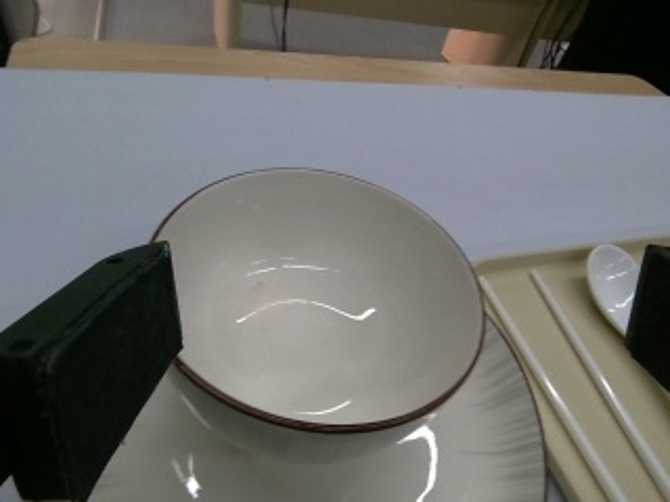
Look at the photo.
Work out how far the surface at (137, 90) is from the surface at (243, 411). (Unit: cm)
30.5 cm or so.
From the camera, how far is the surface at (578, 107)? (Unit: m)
The surface at (578, 107) sits about 0.487 m away.
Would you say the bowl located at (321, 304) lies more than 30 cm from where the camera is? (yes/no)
no
